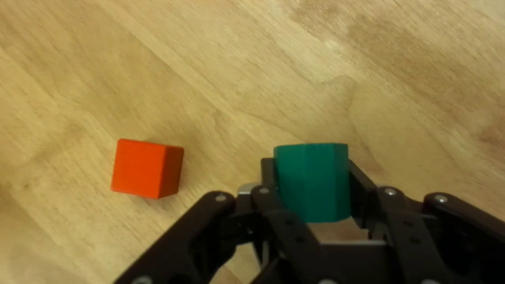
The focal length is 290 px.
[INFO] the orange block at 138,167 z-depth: 0.176m.
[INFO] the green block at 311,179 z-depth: 0.139m.
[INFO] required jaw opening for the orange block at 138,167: 0.041m.
